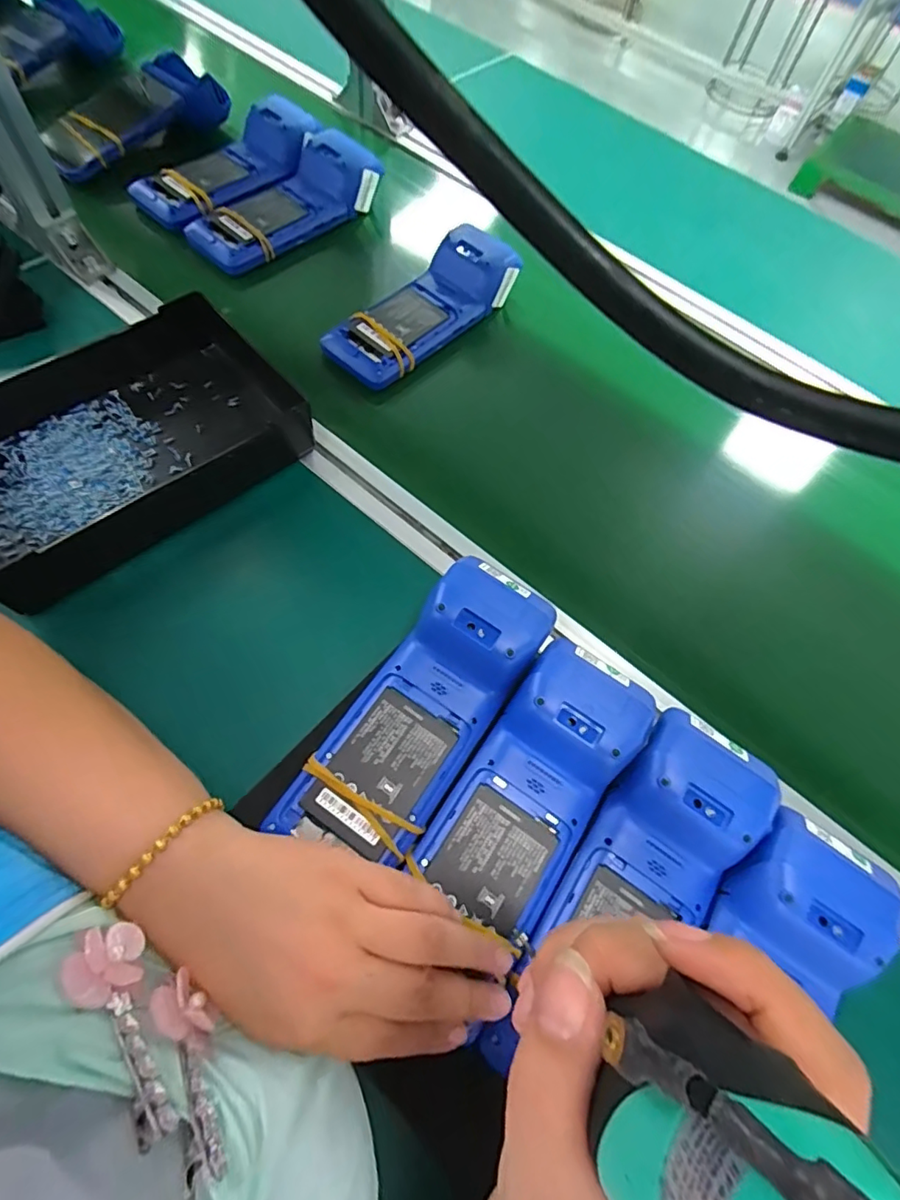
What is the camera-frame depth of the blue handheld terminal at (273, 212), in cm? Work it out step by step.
Edges: (214, 265), (369, 151)
Physical size across the view ≈ 21.2 cm
Size in the image = √((369 - 214)² + (265 - 151)²) = 192 px
Focal length ≈ 540 px
Distance from the camera = focal length · physical size / size in the image = 540 · 21.2 / 192 = 59.6 cm
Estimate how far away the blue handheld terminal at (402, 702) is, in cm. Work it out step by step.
Edges: (520, 584), (330, 841)
Physical size across the view ≈ 20.3 cm
Size in the image = √((520 - 330)² + (841 - 584)²) = 320 px
Distance from the camera = focal length · physical size / size in the image = 540 · 20.3 / 320 = 34.3 cm
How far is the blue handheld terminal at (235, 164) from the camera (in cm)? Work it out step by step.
Edges: (150, 219), (311, 115)
Physical size across the view ≈ 21.5 cm
Size in the image = √((311 - 150)² + (219 - 115)²) = 192 px
Distance from the camera = focal length · physical size / size in the image = 540 · 21.5 / 192 = 60.5 cm
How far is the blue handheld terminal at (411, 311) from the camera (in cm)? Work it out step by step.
Edges: (347, 373), (506, 243)
Physical size across the view ≈ 20.6 cm
Size in the image = √((506 - 347)² + (373 - 243)²) = 205 px
Distance from the camera = focal length · physical size / size in the image = 540 · 20.6 / 205 = 54.3 cm
